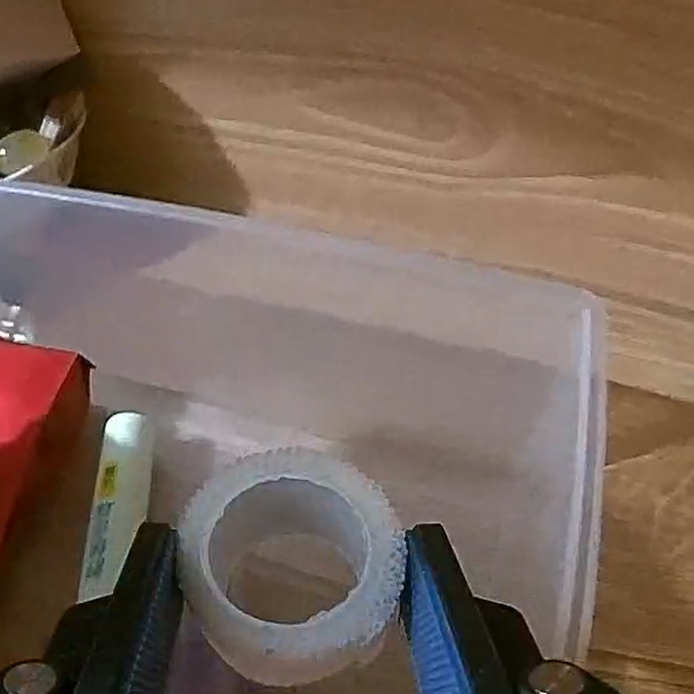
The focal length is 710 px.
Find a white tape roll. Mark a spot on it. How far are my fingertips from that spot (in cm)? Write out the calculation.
Where the fingertips would meet: at (292, 566), depth ≈ 12.9 cm
White tape roll: at (281, 492), depth ≈ 12.2 cm
Forward = object depth − fingertip depth = 12.2 − 12.9 = -0.7 cm
Right of the fingertips ≈ -0.2 cm
Down from the fingertips ≈ -1.5 cm
Total distance = √(forward² + right² + down²) = √((-0.7)² + (-0.2)² + (-1.5)²) = 1.7 cm
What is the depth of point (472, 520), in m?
0.198
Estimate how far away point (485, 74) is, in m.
0.230
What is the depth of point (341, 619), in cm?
10.5
